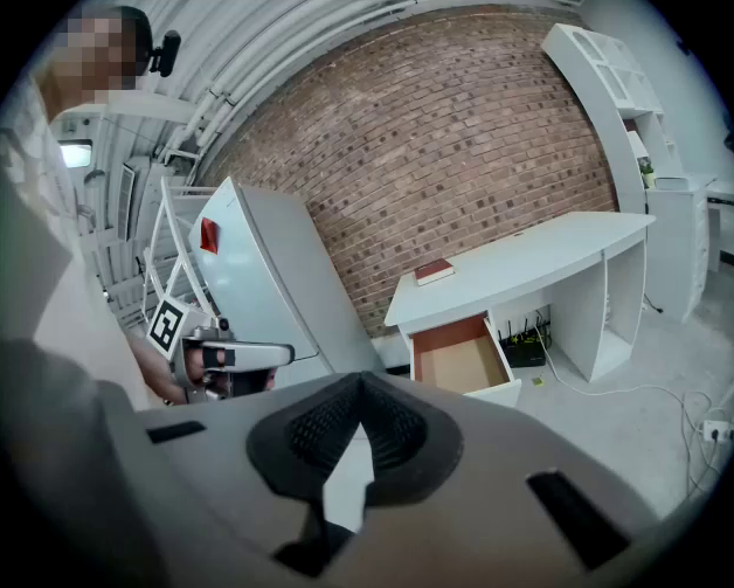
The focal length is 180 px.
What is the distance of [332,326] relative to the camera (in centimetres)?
93.0

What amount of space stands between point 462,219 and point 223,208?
4.001 feet

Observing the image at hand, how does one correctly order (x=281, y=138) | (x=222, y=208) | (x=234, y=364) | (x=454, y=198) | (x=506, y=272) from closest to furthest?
(x=234, y=364), (x=506, y=272), (x=222, y=208), (x=454, y=198), (x=281, y=138)

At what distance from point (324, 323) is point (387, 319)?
38.6cm

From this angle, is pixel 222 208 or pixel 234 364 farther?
pixel 222 208

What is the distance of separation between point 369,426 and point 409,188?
112.3cm

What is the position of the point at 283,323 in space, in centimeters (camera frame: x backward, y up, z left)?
(-70.6, -12.6, 35.4)

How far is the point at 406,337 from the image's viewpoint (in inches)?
26.00

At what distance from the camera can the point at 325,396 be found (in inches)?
2.92

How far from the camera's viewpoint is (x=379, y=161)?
918 millimetres

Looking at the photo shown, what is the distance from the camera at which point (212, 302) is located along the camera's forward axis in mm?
822

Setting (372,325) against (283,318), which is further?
(372,325)

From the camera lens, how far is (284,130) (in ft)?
3.120

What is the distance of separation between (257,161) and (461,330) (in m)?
1.800

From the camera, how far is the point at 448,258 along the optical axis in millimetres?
1008

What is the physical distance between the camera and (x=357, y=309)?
1310 mm

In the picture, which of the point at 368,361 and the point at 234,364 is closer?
the point at 234,364

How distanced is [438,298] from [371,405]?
0.556 metres

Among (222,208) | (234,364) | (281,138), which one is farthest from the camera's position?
(281,138)

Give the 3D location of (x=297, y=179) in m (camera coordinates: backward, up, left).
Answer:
(-1.077, 0.817, 0.497)

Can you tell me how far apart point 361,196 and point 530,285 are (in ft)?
3.250

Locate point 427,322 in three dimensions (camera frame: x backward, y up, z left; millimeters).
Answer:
(-604, -99, -212)

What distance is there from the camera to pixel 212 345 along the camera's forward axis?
15.8 centimetres
